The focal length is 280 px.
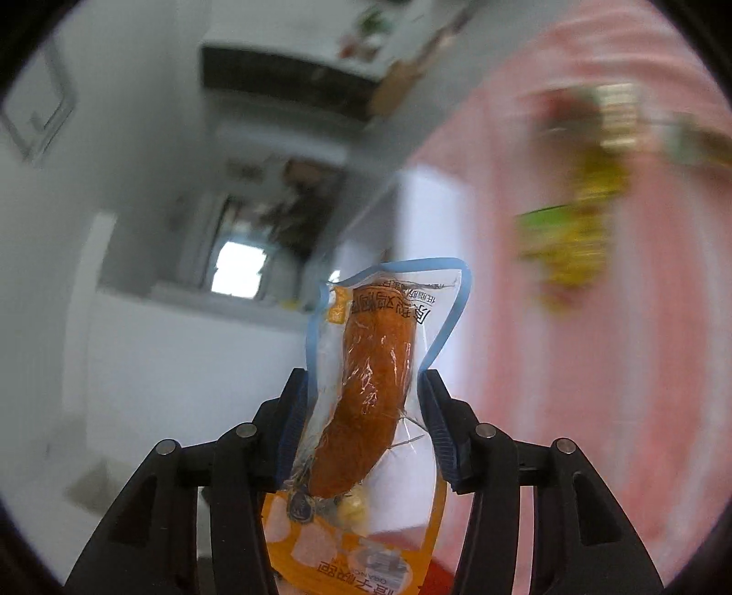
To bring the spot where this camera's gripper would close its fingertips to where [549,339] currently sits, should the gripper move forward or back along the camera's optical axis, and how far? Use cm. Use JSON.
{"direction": "forward", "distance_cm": 8.0}

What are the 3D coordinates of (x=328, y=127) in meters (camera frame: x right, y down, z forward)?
(-0.450, -2.302, 3.204)

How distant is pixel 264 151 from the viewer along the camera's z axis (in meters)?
3.585

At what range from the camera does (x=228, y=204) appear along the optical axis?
407.0cm

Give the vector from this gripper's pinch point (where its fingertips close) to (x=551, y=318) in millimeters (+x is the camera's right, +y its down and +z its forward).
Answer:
(167, -22, 83)

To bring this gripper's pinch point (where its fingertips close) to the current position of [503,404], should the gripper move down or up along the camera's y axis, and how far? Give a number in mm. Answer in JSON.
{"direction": "down", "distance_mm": 63}

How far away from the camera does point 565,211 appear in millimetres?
208

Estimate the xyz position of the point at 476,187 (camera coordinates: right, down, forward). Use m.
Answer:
(0.160, -0.162, 0.352)

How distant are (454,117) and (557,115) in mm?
264

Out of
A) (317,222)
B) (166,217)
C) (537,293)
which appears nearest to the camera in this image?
(537,293)

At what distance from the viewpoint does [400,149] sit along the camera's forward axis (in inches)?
88.89

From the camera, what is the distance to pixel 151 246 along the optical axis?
7.838ft

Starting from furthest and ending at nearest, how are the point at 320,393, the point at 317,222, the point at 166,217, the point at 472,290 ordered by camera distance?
1. the point at 317,222
2. the point at 166,217
3. the point at 472,290
4. the point at 320,393

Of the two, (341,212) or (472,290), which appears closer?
(472,290)

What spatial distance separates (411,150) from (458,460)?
235.3 centimetres

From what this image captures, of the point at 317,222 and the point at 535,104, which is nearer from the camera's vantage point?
the point at 535,104

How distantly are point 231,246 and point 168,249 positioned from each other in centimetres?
138.0

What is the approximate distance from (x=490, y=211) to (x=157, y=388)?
3.997ft

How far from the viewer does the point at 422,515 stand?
0.288 metres

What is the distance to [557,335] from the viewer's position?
202mm

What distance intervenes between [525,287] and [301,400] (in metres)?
0.244

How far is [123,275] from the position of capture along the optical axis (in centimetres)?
193.2

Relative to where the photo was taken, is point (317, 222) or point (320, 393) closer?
point (320, 393)

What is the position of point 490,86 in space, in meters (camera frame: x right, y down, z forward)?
(0.210, -0.357, 0.329)

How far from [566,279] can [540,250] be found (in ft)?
0.150

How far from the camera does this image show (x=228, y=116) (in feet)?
9.583

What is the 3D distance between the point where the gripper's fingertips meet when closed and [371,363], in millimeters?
26
